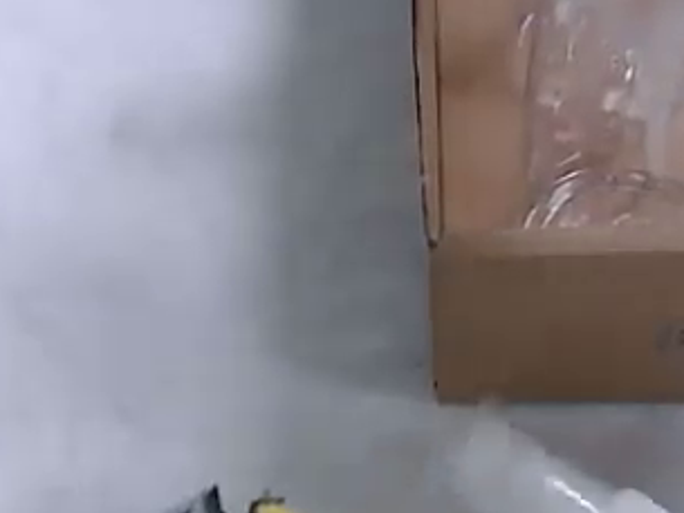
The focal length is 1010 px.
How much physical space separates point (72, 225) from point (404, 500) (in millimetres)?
88

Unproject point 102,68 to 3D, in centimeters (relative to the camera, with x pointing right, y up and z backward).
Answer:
(-5.2, 4.1, -22.2)

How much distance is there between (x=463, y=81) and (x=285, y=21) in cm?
4.2

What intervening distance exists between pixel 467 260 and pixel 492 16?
96 mm

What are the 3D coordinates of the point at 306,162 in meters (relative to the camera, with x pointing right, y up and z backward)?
(-0.007, 0.019, -0.204)

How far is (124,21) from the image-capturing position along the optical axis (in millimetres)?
228

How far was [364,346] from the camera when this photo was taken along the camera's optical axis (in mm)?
183

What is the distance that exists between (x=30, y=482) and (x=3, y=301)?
0.127ft

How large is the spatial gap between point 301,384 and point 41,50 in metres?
0.102

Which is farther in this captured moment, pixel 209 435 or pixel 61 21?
pixel 61 21

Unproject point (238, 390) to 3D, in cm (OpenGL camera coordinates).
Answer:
(-1.9, -2.4, -18.2)

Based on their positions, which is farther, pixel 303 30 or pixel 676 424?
pixel 303 30

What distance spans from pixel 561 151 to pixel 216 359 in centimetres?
7.7

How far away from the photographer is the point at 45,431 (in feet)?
0.598

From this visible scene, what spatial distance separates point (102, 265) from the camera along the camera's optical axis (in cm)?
19.8

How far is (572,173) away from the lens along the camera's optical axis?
0.194 metres

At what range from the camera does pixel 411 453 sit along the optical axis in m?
0.173

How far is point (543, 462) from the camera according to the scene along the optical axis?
0.551ft

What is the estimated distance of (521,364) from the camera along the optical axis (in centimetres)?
16.1

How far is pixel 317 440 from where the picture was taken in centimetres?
17.6
